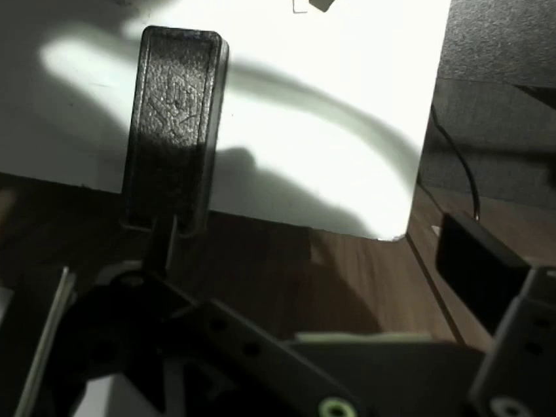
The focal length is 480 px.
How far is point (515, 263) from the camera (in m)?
0.121
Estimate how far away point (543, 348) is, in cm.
8.0
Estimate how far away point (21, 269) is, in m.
0.543
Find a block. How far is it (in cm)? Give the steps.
Position in the image: (176, 123)
Edges: (130, 125), (216, 136)
Size in pixels = sqrt((216 - 130)^2 + (136 - 125)^2) = 87 px
True size: about 5.5 cm
Distance from the camera = focal length * true size / size in pixels = 480 * 5.5 / 87 = 30.3 cm
